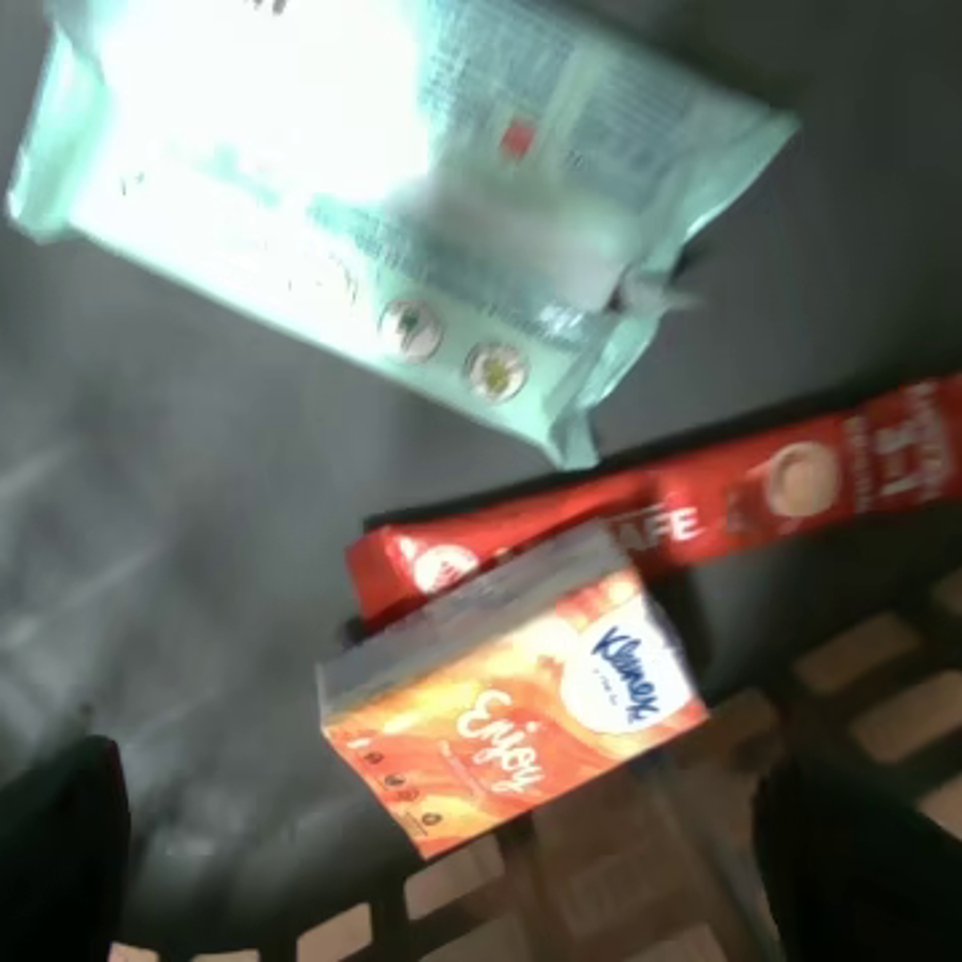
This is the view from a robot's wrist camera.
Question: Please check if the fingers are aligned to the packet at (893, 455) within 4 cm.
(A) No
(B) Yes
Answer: (A)

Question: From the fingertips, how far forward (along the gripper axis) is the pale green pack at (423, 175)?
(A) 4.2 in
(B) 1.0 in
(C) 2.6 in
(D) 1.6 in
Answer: (A)

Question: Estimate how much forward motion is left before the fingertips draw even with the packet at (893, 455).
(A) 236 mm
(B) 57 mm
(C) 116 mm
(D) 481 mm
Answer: (C)

